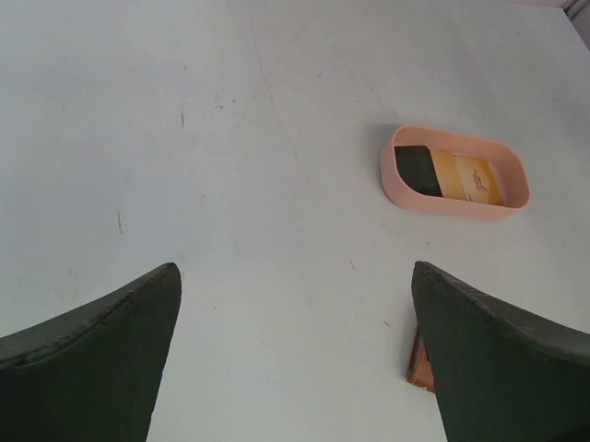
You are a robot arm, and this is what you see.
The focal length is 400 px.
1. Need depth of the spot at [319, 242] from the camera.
0.428m
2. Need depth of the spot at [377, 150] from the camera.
0.503m
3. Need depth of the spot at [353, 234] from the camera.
0.444m
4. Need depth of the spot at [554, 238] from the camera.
0.522m
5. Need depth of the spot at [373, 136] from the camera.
0.510m
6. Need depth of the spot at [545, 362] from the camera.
0.068m
